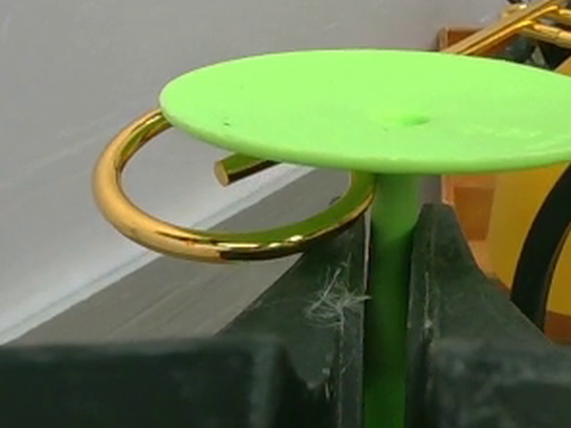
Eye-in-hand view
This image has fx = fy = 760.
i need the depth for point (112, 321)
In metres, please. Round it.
Relative to the camera, point (112, 321) sits at a depth of 0.48 m.
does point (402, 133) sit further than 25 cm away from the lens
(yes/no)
No.
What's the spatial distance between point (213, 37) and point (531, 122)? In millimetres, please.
A string stretched from point (213, 37) to point (531, 122) would measure 430 mm.
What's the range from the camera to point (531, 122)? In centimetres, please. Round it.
Point (531, 122) has a depth from the camera of 11 cm.
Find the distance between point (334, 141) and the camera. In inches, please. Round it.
The camera is separated from point (334, 141) by 4 in.
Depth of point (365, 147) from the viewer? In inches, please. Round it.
From the lens, point (365, 147) is about 4 in away.
